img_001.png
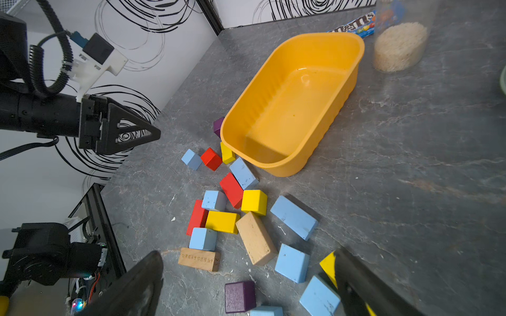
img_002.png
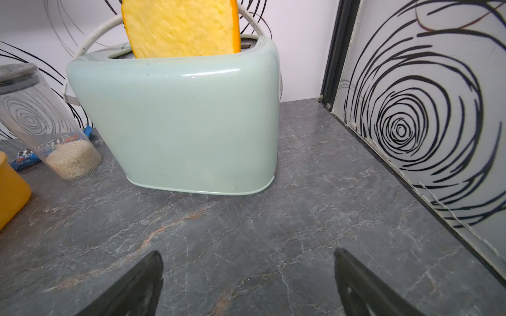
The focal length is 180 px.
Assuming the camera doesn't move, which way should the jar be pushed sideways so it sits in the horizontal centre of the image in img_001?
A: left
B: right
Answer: A
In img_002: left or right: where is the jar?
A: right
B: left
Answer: B
